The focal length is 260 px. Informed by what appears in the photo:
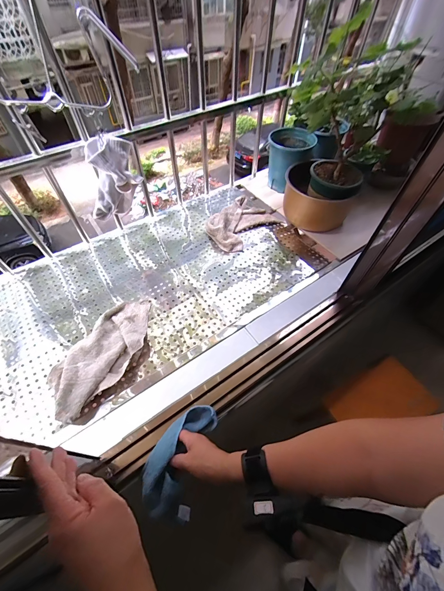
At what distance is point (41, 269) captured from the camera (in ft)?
2.468

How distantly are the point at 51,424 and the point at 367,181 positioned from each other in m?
1.191

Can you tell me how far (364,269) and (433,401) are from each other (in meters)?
0.519

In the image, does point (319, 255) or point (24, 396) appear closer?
point (24, 396)

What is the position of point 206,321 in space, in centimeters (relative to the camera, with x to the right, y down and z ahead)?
(-4.1, 6.8, 67.5)

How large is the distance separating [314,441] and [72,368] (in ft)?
1.596

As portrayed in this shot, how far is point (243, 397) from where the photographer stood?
588 mm

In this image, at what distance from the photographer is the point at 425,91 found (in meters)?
0.848

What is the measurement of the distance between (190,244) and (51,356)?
48.2 cm

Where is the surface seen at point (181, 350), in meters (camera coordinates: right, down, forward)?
(-0.099, 0.133, 0.629)

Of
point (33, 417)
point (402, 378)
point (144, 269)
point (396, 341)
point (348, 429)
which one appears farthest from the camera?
point (396, 341)

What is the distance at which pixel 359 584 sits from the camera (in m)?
0.309

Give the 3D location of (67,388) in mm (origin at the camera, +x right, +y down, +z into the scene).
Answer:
(-310, 186, 521)

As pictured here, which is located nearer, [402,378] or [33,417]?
[33,417]

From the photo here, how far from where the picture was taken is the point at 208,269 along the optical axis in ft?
2.571

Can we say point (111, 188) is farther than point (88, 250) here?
No

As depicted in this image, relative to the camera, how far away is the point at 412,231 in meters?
0.850

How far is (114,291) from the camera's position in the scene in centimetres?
73.3

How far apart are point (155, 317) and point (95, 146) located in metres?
0.405

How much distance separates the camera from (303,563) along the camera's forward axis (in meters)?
0.620

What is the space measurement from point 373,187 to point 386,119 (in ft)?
0.979

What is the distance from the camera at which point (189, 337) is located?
0.648 meters

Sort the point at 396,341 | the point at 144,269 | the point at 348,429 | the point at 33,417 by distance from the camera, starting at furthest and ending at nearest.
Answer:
the point at 396,341 → the point at 144,269 → the point at 33,417 → the point at 348,429
